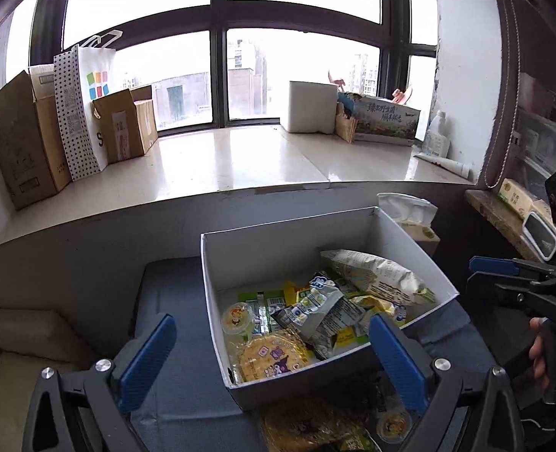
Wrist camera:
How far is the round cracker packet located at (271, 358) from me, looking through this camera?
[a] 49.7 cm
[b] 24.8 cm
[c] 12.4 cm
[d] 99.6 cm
b

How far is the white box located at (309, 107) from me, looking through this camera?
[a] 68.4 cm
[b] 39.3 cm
a

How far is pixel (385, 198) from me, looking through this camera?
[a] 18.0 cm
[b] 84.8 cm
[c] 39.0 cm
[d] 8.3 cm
c

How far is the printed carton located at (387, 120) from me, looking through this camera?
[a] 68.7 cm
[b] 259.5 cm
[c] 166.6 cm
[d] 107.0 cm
a

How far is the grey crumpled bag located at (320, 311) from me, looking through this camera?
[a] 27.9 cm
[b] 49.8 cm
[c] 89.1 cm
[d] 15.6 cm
a

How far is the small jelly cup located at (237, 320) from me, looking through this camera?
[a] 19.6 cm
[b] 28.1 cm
b

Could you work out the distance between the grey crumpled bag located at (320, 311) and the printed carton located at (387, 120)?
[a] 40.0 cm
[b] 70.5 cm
b

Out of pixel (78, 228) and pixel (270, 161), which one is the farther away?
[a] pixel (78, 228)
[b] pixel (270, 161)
b

